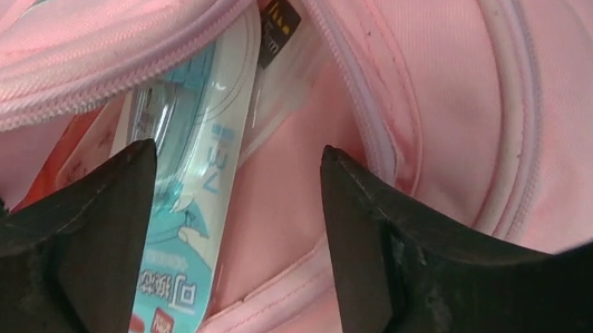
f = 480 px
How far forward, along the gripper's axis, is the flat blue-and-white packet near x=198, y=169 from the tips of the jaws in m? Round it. about 0.02 m
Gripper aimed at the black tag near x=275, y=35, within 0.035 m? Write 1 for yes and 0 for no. 1
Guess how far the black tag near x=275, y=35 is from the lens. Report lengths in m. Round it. about 0.18 m
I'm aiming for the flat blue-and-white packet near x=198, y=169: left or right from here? left
